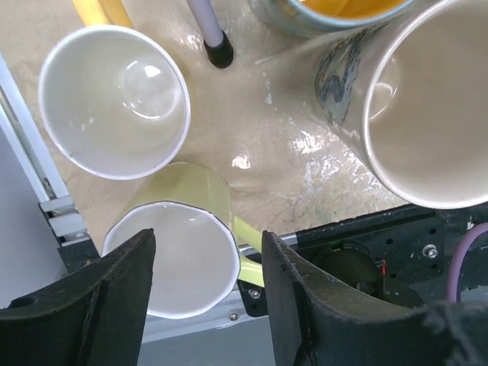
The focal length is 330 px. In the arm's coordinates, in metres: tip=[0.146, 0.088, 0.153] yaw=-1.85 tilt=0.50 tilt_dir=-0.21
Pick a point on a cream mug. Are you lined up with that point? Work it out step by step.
Cream mug: pixel (181, 205)
Where the gripper would land: (213, 205)
Error right in the picture ≈ -0.018 m
Error up in the picture ≈ 0.001 m
Picture right, in the arm's axes = (cos(yaw), sin(yaw)) = (cos(-1.85), sin(-1.85)) = (-0.276, -0.961)
Picture up, in the arm's axes = (-sin(yaw), cos(yaw)) = (0.961, -0.276)
Move = error right × picture right + error up × picture up = -0.018 × (-0.276, -0.961) + 0.001 × (0.961, -0.276) = (0.006, 0.017) m
Goal = tip + move = (0.146, 0.088) + (0.006, 0.017) = (0.152, 0.105) m
Length of the move = √(0.006² + 0.017²) = 0.018 m
Lined up (within 0.02 m)? 0.018 < 0.02, so yes
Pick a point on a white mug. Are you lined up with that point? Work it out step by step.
White mug: pixel (428, 91)
Where the gripper would land: (213, 205)
Error right in the picture ≈ 0.145 m
Error up in the picture ≈ 0.061 m
Picture right, in the arm's axes = (cos(yaw), sin(yaw)) = (cos(-1.85), sin(-1.85)) = (-0.276, -0.961)
Picture up, in the arm's axes = (-sin(yaw), cos(yaw)) = (0.961, -0.276)
Move = error right × picture right + error up × picture up = 0.145 × (-0.276, -0.961) + 0.061 × (0.961, -0.276) = (0.019, -0.156) m
Goal = tip + move = (0.146, 0.088) + (0.019, -0.156) = (0.165, -0.068) m
Length of the move = √(0.019² + (-0.156)²) = 0.157 m
Lined up (within 0.02 m)? 0.157 ≥ 0.02, so no
